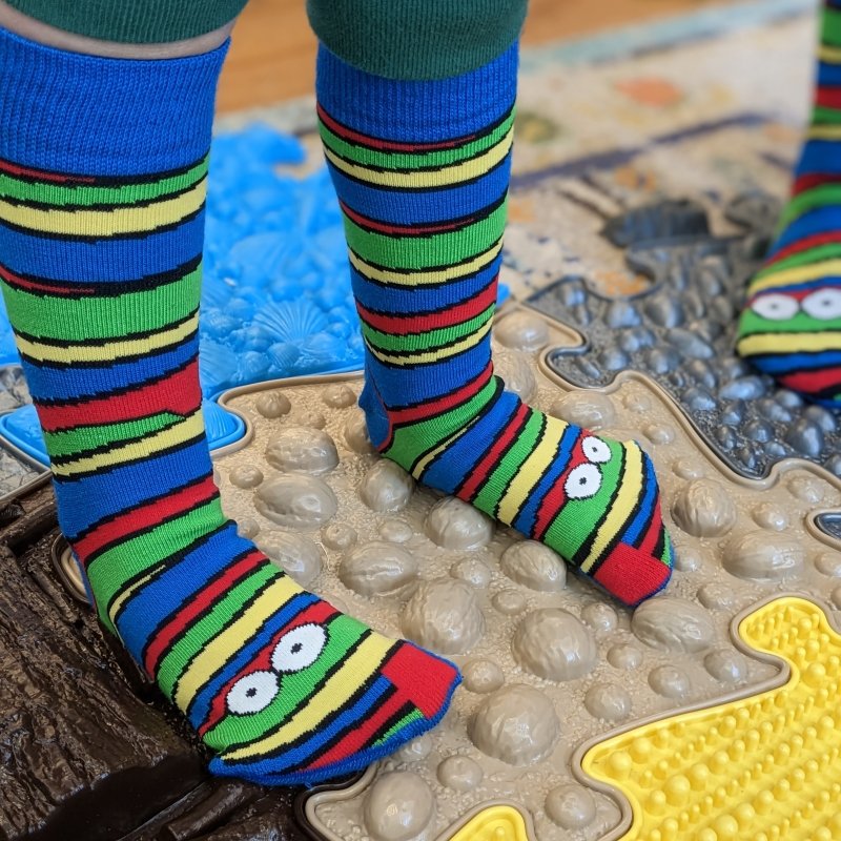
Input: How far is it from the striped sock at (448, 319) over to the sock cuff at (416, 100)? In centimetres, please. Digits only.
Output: 10.2
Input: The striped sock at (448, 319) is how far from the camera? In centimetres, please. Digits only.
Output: 74.1
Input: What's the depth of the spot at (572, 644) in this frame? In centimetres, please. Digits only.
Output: 73.1
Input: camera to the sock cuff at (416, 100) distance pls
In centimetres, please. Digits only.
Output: 68.9
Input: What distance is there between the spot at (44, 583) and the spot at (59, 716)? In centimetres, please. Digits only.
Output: 8.5
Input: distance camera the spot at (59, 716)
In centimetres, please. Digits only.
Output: 68.9
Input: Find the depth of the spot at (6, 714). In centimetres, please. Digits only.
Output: 68.4
